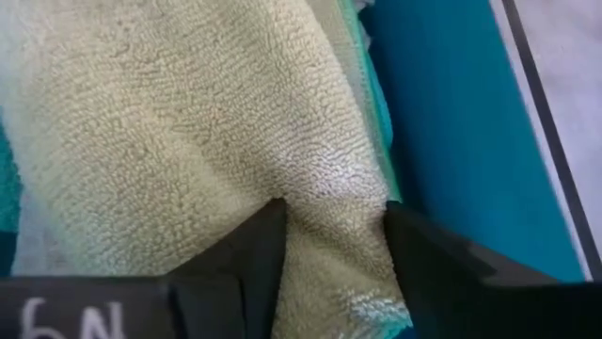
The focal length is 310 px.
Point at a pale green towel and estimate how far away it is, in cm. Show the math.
Location: (329, 178)
Endpoints: (19, 169), (380, 169)
Apparent span = 380 − 19 = 361 px
Actual span ≈ 11.5 cm
Distance from the camera = focal length × actual span ÷ apparent span = 310 × 11.5 ÷ 361 = 9.9 cm
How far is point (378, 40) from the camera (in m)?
0.133
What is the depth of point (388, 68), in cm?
13.1
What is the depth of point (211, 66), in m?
0.105
